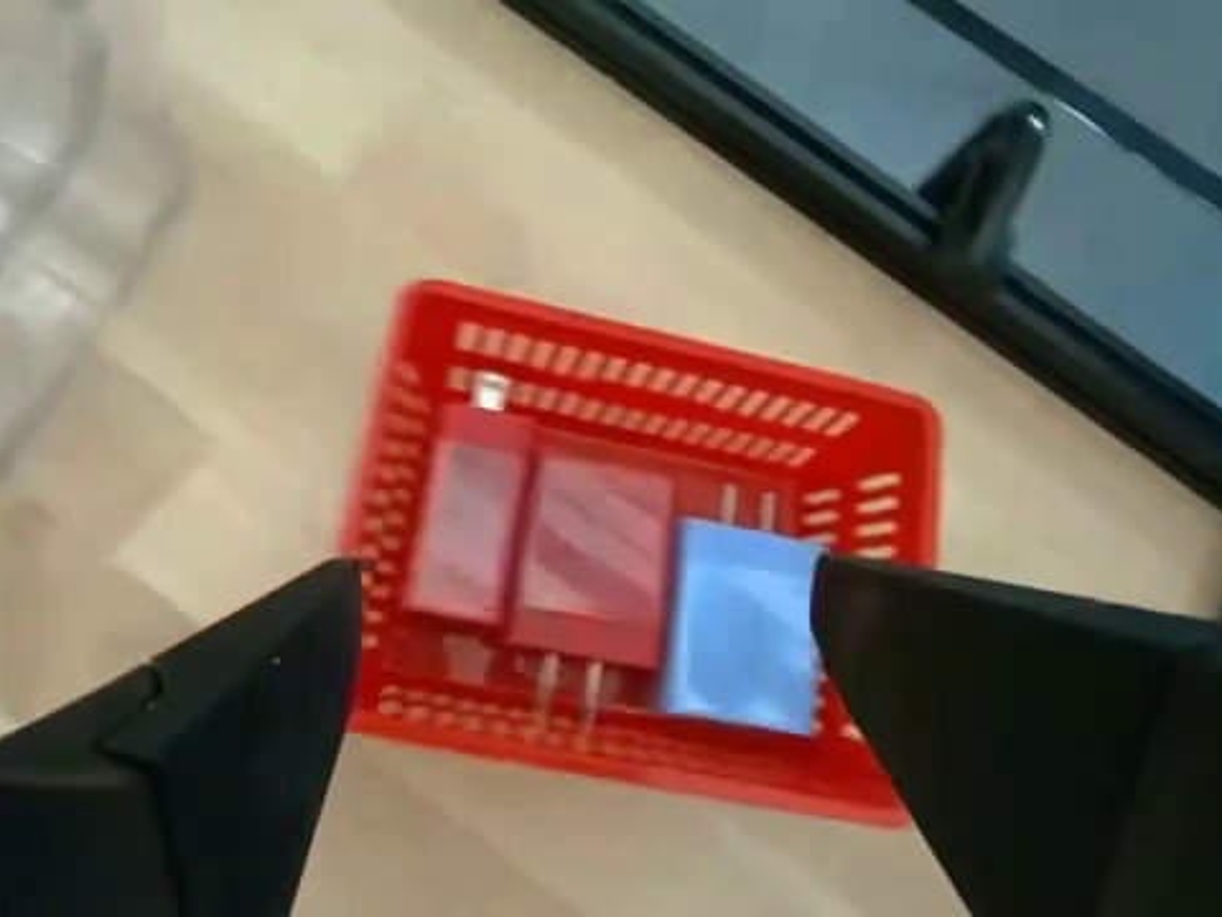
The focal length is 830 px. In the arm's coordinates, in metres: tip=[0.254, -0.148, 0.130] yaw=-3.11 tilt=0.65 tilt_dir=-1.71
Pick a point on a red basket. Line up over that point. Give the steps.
Red basket: at (709, 411)
Spot straight below the gripper: (503, 645)
Offset right in the picture: about 0.060 m
Offset up in the picture: about 0.069 m
Picture right, in the arm's axes = (cos(yaw), sin(yaw)) = (cos(-3.11), sin(-3.11)) = (-1.000, -0.032)
Picture up, in the arm's axes = (-sin(yaw), cos(yaw)) = (0.032, -1.000)
Move = offset right * picture right + offset up * picture up = 0.060 * (-1.000, -0.032) + 0.069 * (0.032, -1.000) = (-0.058, -0.071) m
Target = tip + move = (0.254, -0.148) + (-0.058, -0.071) = (0.196, -0.219) m
Length of the move = sqrt((-0.058)^2 + (-0.071)^2) = 0.092 m
Lined up before the move (within 0.02 m)? 0.092 >= 0.02, so no
